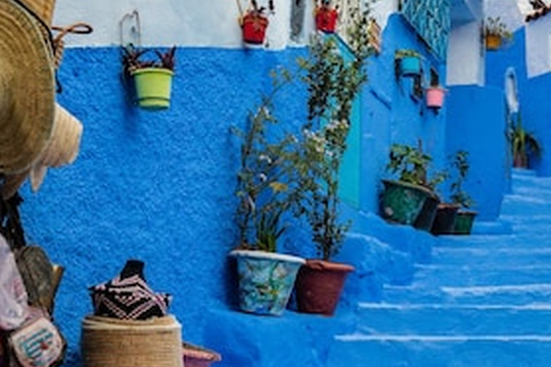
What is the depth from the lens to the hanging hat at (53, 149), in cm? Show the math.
Edges: (71, 112), (9, 199)
Actual span parallel to the image plane ≈ 38.4 cm
Span in pixels = √((71 - 9)² + (199 - 112)²) = 107 px
Focal length ≈ 1010 px
Distance = focal length × actual span / span in pixels = 1010 × 38.4 / 107 = 362.5 cm
